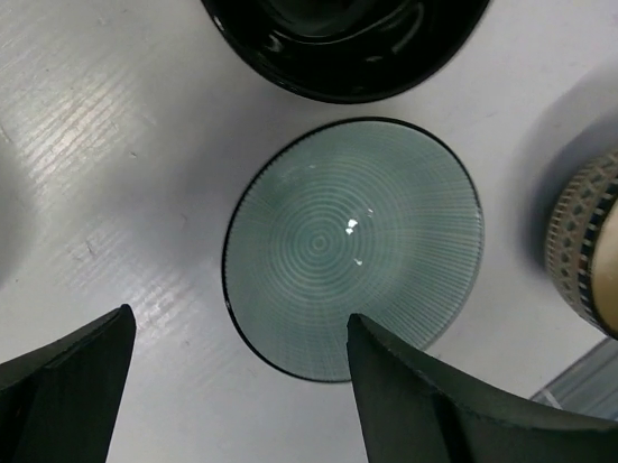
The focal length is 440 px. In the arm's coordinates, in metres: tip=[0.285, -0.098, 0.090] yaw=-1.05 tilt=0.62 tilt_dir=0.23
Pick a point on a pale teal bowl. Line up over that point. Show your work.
Pale teal bowl: pixel (354, 250)
Where the gripper would land: (230, 298)
Error right in the image ~ 0.066 m
Error up in the image ~ 0.007 m
Image right, in the arm's axes = (cos(yaw), sin(yaw)) = (cos(-1.05), sin(-1.05)) = (0.498, -0.867)
Image up, in the arm's axes = (-sin(yaw), cos(yaw)) = (0.867, 0.498)
Move = error right * image right + error up * image up = 0.066 * (0.498, -0.867) + 0.007 * (0.867, 0.498) = (0.039, -0.054) m
Goal = tip + move = (0.285, -0.098) + (0.039, -0.054) = (0.324, -0.152) m
Length of the move = sqrt(0.039**2 + (-0.054)**2) = 0.067 m
Lined up before moving (within 0.02 m)? 0.067 >= 0.02, so no
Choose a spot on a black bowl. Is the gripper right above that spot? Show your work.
Black bowl: pixel (343, 43)
Where the gripper would land: (230, 298)
Error right in the image ~ 0.053 m
Error up in the image ~ 0.099 m
Image right, in the arm's axes = (cos(yaw), sin(yaw)) = (cos(-1.05), sin(-1.05)) = (0.498, -0.867)
Image up, in the arm's axes = (-sin(yaw), cos(yaw)) = (0.867, 0.498)
Move = error right * image right + error up * image up = 0.053 * (0.498, -0.867) + 0.099 * (0.867, 0.498) = (0.112, 0.003) m
Goal = tip + move = (0.285, -0.098) + (0.112, 0.003) = (0.397, -0.095) m
Length of the move = sqrt(0.112**2 + 0.003**2) = 0.112 m
Lined up (within 0.02 m)? 0.112 >= 0.02, so no
